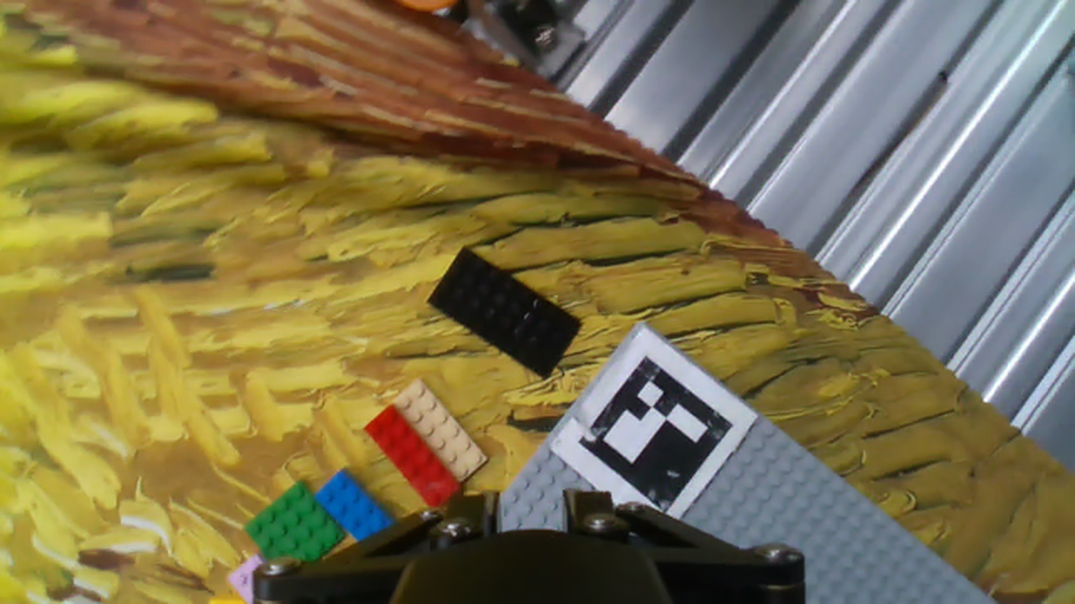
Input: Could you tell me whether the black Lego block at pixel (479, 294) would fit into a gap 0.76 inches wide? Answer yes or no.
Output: no
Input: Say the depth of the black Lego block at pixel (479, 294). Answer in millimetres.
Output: 340
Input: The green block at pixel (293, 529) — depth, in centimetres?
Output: 33
